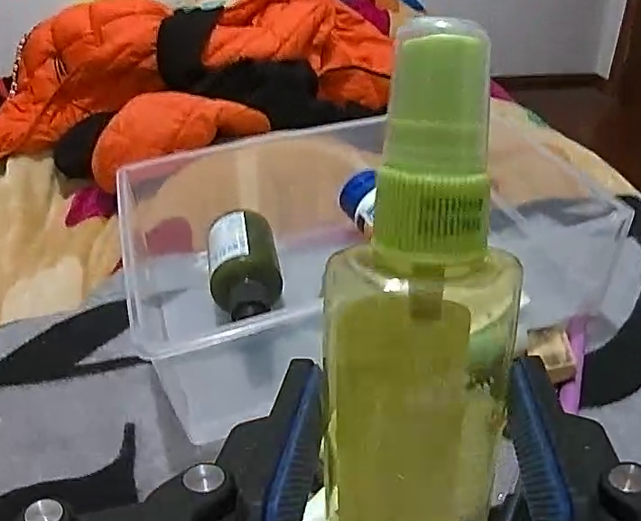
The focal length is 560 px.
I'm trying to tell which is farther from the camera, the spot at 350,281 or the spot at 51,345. the spot at 51,345
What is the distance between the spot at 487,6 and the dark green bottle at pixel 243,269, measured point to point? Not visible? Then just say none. 213.8 cm
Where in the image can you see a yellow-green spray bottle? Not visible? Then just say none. 419,418
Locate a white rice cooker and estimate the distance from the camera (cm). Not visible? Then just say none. none
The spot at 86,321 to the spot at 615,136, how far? 222.1 cm
